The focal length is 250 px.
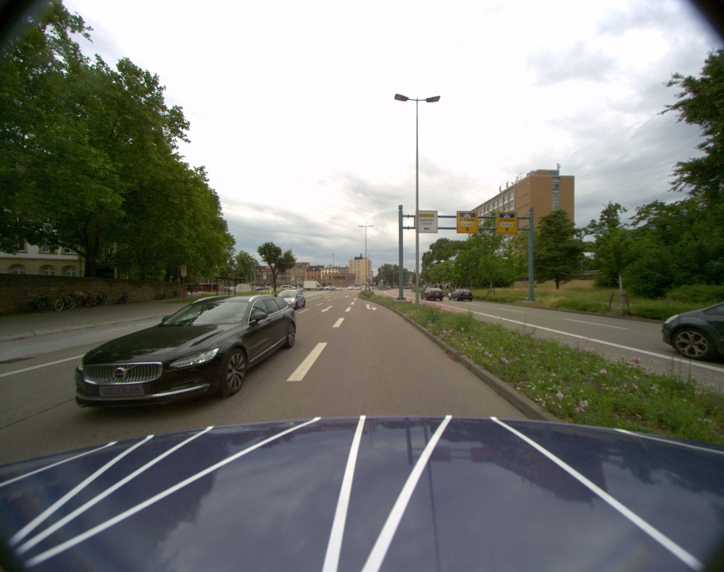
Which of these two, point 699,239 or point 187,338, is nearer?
point 187,338

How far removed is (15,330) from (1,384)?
8008mm

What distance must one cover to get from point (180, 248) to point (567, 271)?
42821 millimetres

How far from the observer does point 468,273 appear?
174 feet

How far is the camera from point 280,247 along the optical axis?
55226 millimetres

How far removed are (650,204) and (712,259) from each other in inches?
292

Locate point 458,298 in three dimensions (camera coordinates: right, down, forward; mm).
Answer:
(10182, 1056, 27152)

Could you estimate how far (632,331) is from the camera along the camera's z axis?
939cm

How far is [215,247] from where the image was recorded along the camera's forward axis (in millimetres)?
26869

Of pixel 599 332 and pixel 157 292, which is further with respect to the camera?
pixel 157 292

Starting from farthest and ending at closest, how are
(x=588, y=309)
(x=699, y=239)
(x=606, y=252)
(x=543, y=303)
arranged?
(x=699, y=239)
(x=543, y=303)
(x=588, y=309)
(x=606, y=252)

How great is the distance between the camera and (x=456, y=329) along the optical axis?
720 cm

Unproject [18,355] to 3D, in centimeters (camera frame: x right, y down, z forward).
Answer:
(-987, 192, 728)

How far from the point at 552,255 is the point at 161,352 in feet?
127

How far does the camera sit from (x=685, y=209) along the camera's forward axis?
23.8 metres

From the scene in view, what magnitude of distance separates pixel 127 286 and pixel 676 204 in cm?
5299

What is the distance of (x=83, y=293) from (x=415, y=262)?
23.3 meters

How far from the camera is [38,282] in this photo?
1500cm

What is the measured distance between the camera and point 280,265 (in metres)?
56.6

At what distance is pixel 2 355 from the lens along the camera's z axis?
23.9 ft

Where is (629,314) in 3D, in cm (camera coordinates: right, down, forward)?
(1313, 125, 1254)

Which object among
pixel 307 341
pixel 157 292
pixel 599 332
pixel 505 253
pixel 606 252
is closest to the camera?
pixel 307 341

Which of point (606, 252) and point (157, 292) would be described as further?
point (157, 292)
